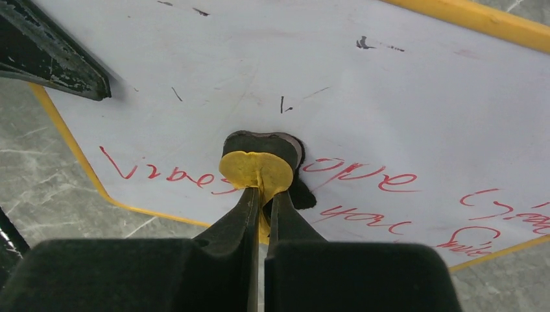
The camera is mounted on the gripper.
In this photo, of pixel (504,113) and pixel (451,194), the more distant one is pixel (451,194).
Relative to the camera, pixel (445,212) sits at a depth of 155 mm.
Along the camera's viewing axis, pixel (33,62) is 104 mm out.
The camera's distance to pixel (191,153) comes out to 152 mm.
A straight line from pixel (504,113) to pixel (451,194) would be 51 mm long.
The camera sees pixel (298,173) at a depth of 143 mm.
Pixel (298,173) and pixel (33,62) sit about 118 mm from each other.
